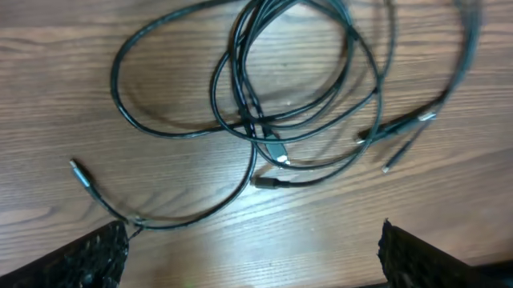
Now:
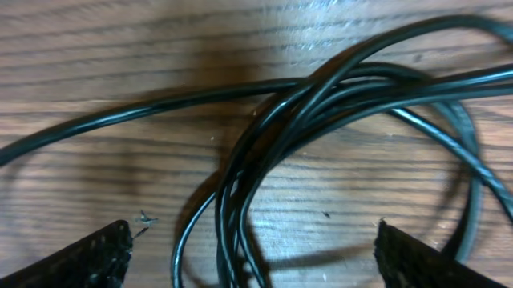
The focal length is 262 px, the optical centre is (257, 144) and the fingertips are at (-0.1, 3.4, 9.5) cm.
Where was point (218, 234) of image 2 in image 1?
[233, 78]
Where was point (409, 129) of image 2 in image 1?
[316, 12]
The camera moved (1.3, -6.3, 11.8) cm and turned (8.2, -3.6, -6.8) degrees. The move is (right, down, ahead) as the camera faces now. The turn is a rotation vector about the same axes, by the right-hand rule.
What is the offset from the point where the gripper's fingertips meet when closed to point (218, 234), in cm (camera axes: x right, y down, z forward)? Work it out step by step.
In image 1: (233, 78)
Lens distortion: small
With the camera's turn undone = (233, 78) rotated by (-8.2, 3.6, 6.8) degrees = (255, 115)
Disparity in y = 115 - 234 = -119 px
Pixels from centre = 115 - 144 = -29 px
Depth = (focal length * move down - pixels from centre * move ahead) / disparity = (262 * (-6.3) - (-29) * 11.8) / (-119) = (-1650.6 - (-342.2)) / (-119) = -1308.4 / (-119) = 11.0 cm
Right of the camera = (x - centre x) * depth / focal length = (218 - 257) * 11.0 / 262 = -1.6 cm
Down from the camera = (y - centre y) * depth / focal length = (234 - 144) * 11.0 / 262 = 3.8 cm
From the fingertips = (right, down, depth) - fingertips = (-1.6, 3.8, 11.0) - (-0.1, 3.4, 9.5) = (-1.5, 0.4, 1.5) cm
Would closing now pinch that exact spot? maybe
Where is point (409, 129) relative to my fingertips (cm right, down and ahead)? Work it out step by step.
In image 1: (316, 12)
Lens distortion: small
With the camera's turn undone = (316, 12) rotated by (-8.2, 3.6, 6.8) degrees = (342, 63)
Disparity in x = 342 - 409 = -67 px
Pixels from centre = 342 - 257 = 85 px
Depth = (focal length * move right - pixels from centre * move ahead) / disparity = (262 * 1.3 - 85 * 11.8) / (-67) = (340.6 - 1003) / (-67) = -662.4 / (-67) = 9.9 cm
Right of the camera = (x - centre x) * depth / focal length = (409 - 257) * 9.9 / 262 = 5.7 cm
Down from the camera = (y - centre y) * depth / focal length = (129 - 144) * 9.9 / 262 = -0.6 cm
From the fingertips = (right, down, depth) - fingertips = (5.7, -0.6, 9.9) - (-0.1, 3.4, 9.5) = (5.8, -4.0, 0.4) cm
Would closing now pinch that exact spot? no
